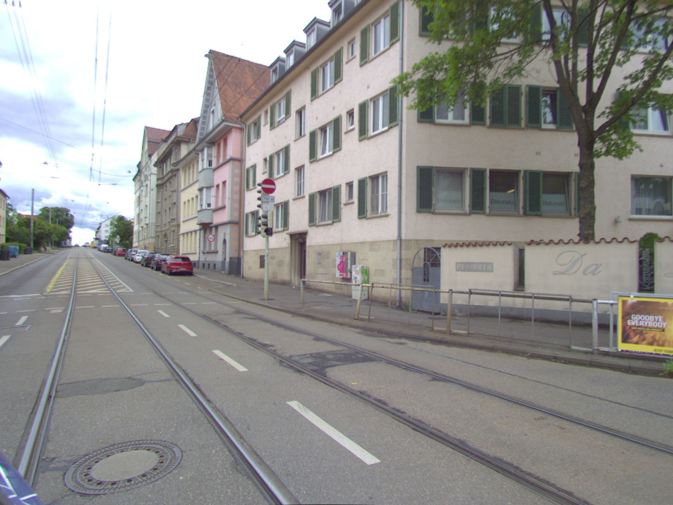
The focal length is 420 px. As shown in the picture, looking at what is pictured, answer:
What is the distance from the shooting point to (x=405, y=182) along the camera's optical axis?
46.2 feet

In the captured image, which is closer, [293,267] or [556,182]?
[556,182]

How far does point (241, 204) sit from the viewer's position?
102 ft

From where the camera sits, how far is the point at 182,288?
22641 millimetres

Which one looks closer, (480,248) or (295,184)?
(480,248)

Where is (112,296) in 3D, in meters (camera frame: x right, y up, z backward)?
(-9.49, -1.81, -17.59)

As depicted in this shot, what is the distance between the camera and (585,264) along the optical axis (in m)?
9.77

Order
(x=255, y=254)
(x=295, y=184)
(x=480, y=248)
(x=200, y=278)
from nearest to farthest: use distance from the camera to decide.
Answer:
(x=480, y=248) < (x=295, y=184) < (x=255, y=254) < (x=200, y=278)

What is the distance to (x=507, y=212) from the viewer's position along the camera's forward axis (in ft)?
47.7

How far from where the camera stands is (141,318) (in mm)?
11218

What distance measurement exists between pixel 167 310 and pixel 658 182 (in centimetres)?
1795

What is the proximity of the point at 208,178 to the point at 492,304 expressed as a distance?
2851 centimetres

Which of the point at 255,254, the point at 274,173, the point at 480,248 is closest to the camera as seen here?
the point at 480,248

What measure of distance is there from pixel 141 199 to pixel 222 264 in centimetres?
4828

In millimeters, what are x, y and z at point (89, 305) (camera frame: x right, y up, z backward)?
(-8337, -1751, -13995)

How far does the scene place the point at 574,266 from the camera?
9.89 m

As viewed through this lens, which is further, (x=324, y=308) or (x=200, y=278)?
(x=200, y=278)

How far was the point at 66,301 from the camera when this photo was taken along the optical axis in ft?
50.5

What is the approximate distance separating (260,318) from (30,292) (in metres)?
13.6

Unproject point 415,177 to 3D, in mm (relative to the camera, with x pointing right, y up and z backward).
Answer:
(2639, 2428, -14086)

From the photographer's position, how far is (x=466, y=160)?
1433cm

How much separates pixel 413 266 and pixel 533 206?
15.1 ft

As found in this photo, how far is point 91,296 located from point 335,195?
36.1 ft
